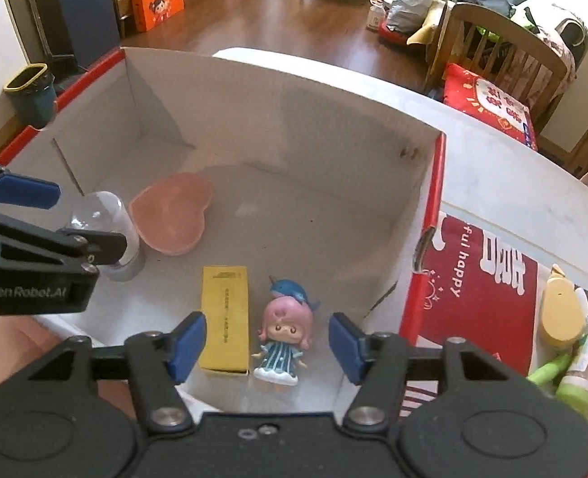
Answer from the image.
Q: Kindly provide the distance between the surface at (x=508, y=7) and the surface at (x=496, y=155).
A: 64.5 inches.
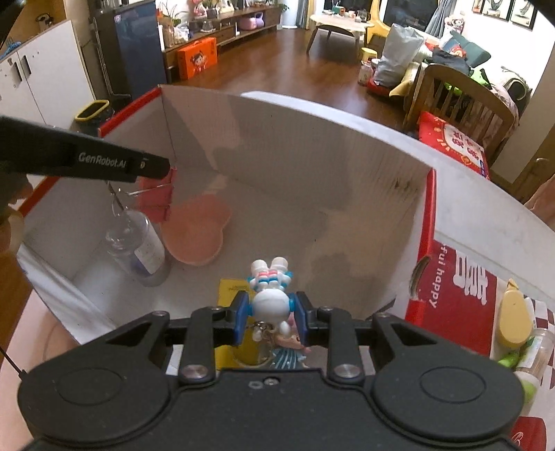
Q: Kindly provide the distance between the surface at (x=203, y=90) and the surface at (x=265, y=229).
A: 6.1 inches.
